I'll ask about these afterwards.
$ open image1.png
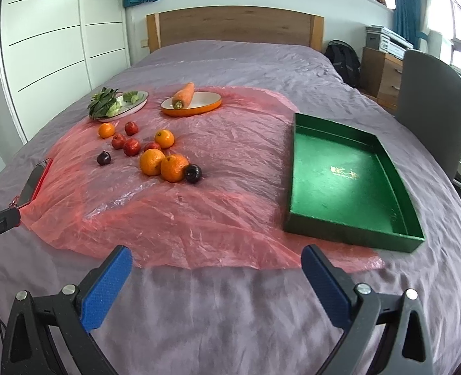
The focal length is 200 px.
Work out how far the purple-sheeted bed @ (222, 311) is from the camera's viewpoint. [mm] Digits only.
162

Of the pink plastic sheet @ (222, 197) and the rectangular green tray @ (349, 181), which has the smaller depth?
pink plastic sheet

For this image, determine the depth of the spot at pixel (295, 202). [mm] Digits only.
261

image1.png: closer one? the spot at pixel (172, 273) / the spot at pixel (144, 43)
spot at pixel (172, 273)

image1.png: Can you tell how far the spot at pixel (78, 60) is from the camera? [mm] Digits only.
870

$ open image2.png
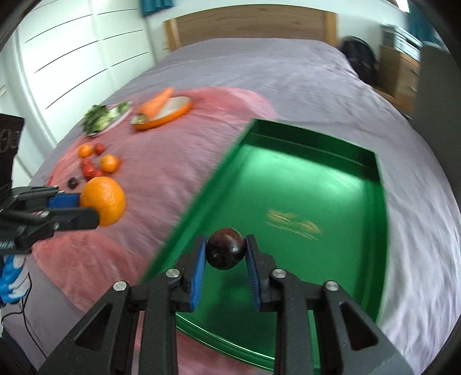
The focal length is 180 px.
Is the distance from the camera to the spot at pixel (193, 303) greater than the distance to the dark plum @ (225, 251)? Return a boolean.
False

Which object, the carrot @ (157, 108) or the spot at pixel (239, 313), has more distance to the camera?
carrot @ (157, 108)

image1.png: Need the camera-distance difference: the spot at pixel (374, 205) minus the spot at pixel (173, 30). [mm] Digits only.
-1052

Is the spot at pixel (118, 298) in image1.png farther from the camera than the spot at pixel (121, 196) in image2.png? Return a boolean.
True

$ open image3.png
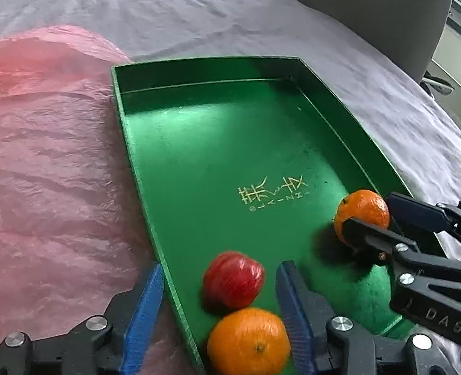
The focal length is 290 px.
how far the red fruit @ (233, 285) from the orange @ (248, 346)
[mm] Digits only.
36

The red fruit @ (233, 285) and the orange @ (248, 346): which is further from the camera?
red fruit

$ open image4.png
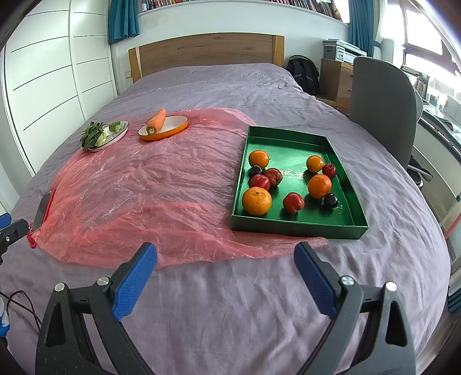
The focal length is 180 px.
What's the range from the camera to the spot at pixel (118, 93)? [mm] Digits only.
1539

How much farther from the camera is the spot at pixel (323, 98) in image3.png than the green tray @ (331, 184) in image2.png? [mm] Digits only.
86

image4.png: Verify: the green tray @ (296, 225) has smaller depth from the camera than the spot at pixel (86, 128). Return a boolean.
True

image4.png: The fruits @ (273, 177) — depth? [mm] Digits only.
302

